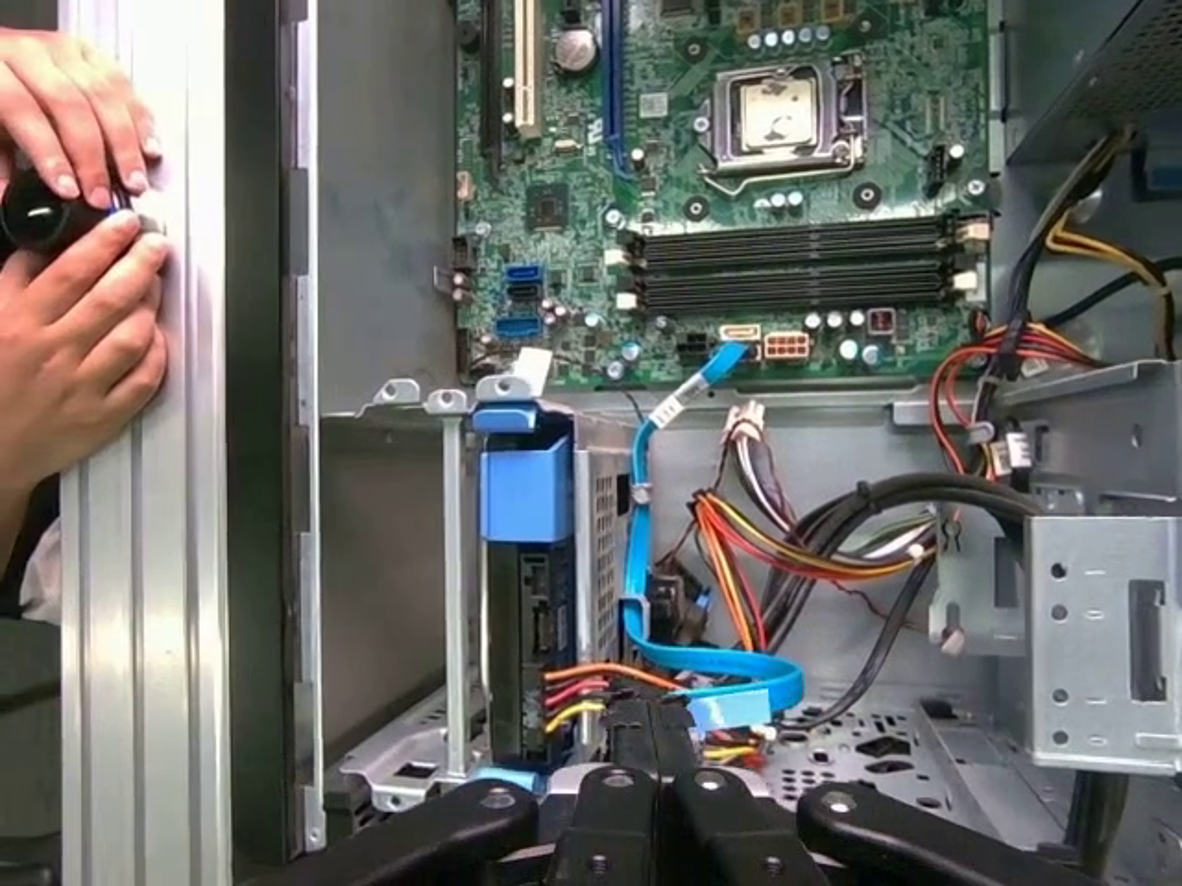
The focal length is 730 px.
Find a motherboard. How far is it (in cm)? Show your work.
Location: (691, 176)
Edge pixels: (457, 194), (990, 194)
Apparent size = 990 − 457 = 533 px
True size ≈ 24.7 cm
Distance from the camera = focal length × true size ÷ apparent size = 730 × 24.7 ÷ 533 = 33.8 cm
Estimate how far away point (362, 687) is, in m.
0.27
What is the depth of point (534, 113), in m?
0.35
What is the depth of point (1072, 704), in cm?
17.6
